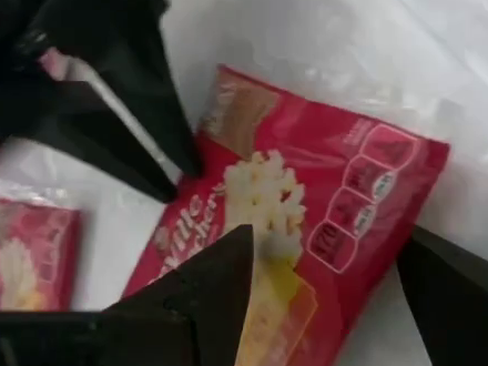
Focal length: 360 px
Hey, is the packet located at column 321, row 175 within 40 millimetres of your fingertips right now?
yes
